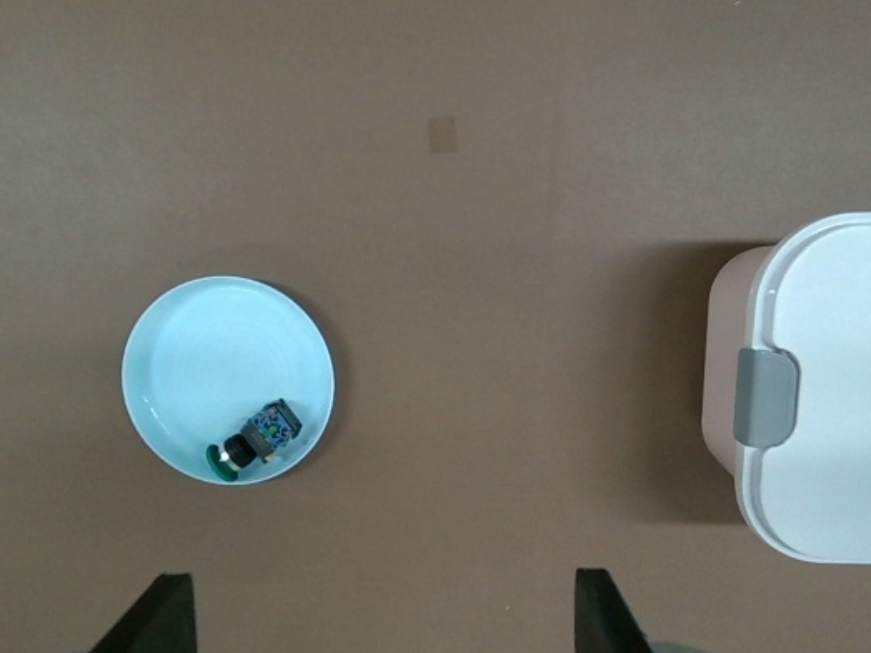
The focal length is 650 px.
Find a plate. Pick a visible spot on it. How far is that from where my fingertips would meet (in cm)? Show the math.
Where the fingertips would meet: at (389, 582), depth ≈ 16.4 cm
Plate: at (222, 347), depth ≈ 57.2 cm
Ahead = object depth − fingertip depth = 57.2 − 16.4 = 40.8 cm
Right of the fingertips ≈ -17.4 cm
Down from the fingertips ≈ -5.5 cm
Total distance = √(ahead² + right² + down²) = √(40.8² + (-17.4)² + (-5.5)²) = 44.7 cm
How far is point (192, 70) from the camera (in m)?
0.542
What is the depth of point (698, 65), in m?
0.537
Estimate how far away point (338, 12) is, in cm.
53.5
